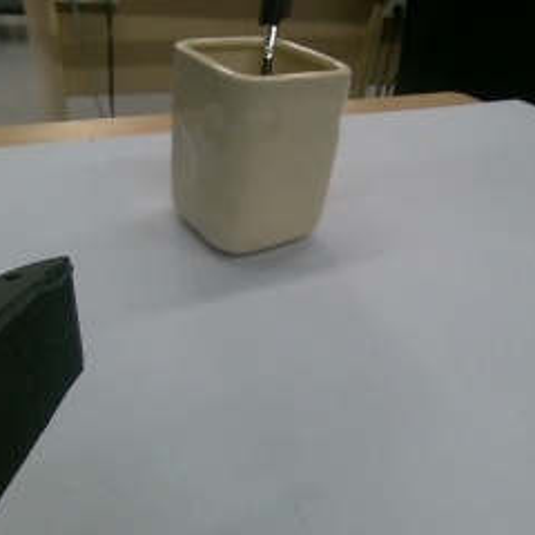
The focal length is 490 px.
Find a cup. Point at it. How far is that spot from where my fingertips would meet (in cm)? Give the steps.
Where the fingertips would meet: pixel (308, 299), depth ≈ 11.4 cm
Cup: pixel (255, 123), depth ≈ 23.9 cm
Ahead = object depth − fingertip depth = 23.9 − 11.4 = 12.5 cm
Right of the fingertips ≈ -1.6 cm
Down from the fingertips ≈ -7.8 cm
Total distance = √(ahead² + right² + down²) = √(12.5² + (-1.6)² + (-7.8)²) = 14.8 cm
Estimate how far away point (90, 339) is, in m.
0.23
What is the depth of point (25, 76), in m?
2.65
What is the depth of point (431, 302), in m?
0.28
